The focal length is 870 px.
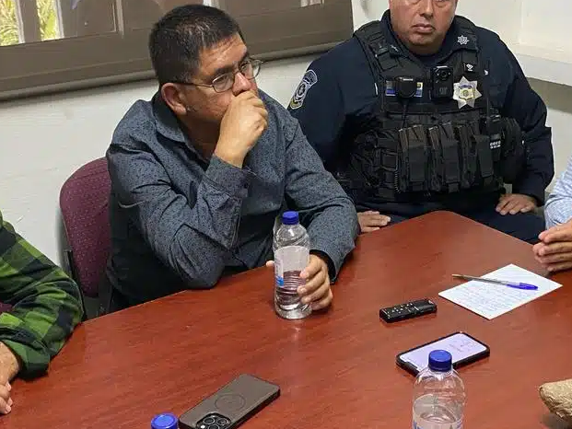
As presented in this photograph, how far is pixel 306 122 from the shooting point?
2811 millimetres

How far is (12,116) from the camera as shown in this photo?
2.54 meters

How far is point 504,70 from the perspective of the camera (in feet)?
9.60

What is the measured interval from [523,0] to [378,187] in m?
1.31

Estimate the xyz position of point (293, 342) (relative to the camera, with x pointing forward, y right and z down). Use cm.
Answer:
(165, 1, 24)

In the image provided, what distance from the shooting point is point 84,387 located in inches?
59.2

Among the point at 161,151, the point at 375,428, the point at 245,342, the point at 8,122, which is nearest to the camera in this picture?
the point at 375,428

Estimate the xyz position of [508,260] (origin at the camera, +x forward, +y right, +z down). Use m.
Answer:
(1.98, 0.51, 0.11)

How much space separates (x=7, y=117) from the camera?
2.53m

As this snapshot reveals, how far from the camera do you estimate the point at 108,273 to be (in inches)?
88.6

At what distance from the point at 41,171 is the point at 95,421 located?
1381mm

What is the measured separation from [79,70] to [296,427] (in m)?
1.60

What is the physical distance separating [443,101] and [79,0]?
1179mm

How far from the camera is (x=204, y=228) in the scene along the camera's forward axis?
6.15ft

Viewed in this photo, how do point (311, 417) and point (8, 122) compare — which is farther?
point (8, 122)

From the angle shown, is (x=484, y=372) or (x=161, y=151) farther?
(x=161, y=151)

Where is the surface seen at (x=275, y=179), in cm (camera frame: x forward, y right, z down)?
(212, -2, -9)

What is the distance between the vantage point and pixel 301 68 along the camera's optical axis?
3.10 metres

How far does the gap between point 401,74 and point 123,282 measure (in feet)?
3.81

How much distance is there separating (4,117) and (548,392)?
180cm

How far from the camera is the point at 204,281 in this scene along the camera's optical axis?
6.17 ft

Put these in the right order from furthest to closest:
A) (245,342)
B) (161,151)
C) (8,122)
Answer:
(8,122)
(161,151)
(245,342)
